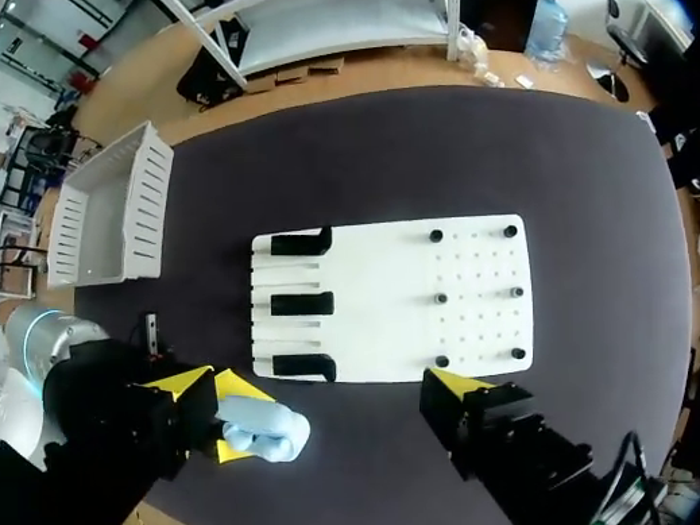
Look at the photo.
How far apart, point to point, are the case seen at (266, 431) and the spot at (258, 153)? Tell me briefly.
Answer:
Around 0.327 m.
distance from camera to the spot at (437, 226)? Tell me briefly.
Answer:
Approximately 0.276 m.
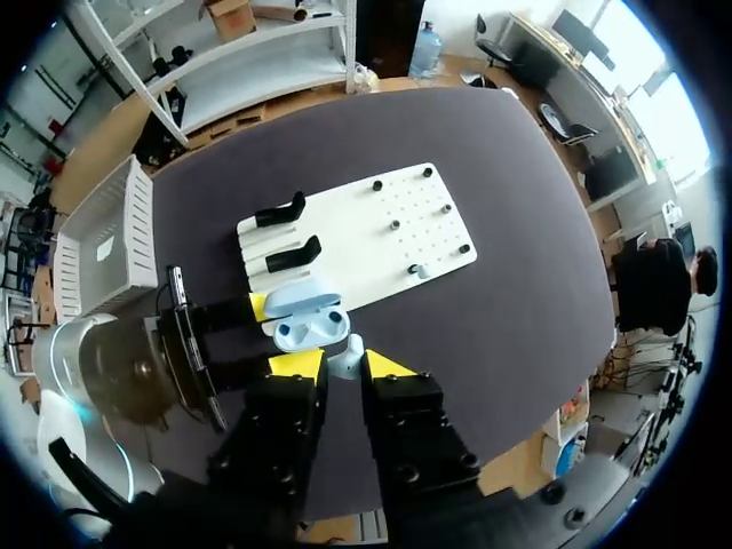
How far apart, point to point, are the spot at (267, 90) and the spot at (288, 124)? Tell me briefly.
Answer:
Around 1.176 m.
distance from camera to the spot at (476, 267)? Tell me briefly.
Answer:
Approximately 0.306 m.
